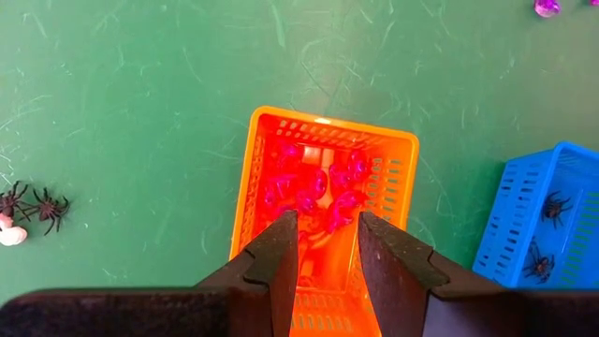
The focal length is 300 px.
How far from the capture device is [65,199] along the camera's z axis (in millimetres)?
224

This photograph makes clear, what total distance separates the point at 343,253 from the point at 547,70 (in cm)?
25.4

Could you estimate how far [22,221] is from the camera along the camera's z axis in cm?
22.0

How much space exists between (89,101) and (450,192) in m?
0.305

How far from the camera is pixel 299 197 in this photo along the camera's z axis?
0.248 m

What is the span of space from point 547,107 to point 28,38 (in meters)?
0.432

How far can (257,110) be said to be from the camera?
18.5cm

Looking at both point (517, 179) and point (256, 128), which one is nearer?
point (256, 128)

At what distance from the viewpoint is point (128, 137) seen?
22.9cm

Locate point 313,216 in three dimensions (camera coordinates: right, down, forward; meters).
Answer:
(0.009, 0.038, 0.251)

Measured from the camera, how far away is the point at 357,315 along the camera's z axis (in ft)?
0.757

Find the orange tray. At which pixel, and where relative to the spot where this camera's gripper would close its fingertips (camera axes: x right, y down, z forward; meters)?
(328,126), offset (0.007, -0.048, 0.088)

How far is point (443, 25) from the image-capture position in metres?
0.261

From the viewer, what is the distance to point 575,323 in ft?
0.118

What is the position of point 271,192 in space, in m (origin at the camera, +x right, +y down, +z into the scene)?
(-0.024, 0.017, 0.243)

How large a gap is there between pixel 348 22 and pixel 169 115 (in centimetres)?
16.2

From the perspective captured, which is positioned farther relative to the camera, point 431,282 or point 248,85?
point 248,85
